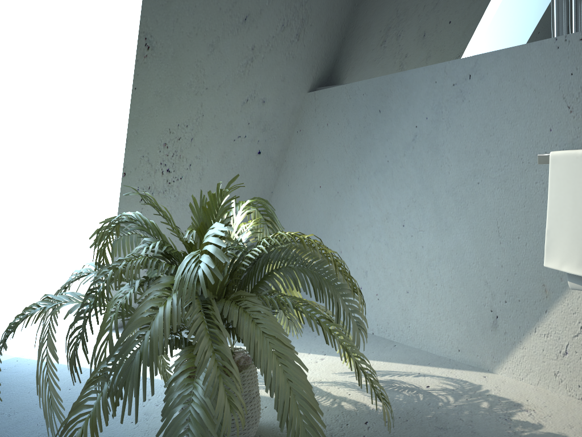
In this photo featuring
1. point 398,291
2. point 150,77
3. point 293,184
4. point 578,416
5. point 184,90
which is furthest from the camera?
point 293,184

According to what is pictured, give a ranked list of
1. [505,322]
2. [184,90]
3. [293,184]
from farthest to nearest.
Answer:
[293,184] > [184,90] > [505,322]

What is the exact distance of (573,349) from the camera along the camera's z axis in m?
1.74

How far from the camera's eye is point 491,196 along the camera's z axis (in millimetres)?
1885

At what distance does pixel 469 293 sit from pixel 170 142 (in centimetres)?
146

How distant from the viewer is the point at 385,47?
7.60 feet

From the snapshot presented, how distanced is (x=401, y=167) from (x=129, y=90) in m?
1.19

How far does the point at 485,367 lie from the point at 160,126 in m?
1.70

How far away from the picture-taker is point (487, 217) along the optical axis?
1.91 meters

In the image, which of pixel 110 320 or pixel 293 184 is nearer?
pixel 110 320

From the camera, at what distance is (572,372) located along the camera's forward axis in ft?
5.75

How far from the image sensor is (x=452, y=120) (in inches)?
77.3

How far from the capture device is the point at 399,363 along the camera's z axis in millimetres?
2164

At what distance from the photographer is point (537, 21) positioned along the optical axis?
1770 mm

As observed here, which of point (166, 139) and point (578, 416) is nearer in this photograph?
point (578, 416)

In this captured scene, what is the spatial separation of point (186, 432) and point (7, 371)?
5.97 ft

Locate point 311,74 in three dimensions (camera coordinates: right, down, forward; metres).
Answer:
(0.10, -0.72, 2.54)

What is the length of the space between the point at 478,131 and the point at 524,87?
0.23 metres

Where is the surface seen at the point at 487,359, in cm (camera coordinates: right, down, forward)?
(79, 56, 201)

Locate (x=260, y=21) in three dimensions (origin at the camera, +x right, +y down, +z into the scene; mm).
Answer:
(-131, -848, 2171)

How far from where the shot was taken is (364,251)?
246cm

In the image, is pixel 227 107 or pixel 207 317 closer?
pixel 207 317

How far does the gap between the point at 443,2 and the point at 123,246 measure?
62.4 inches
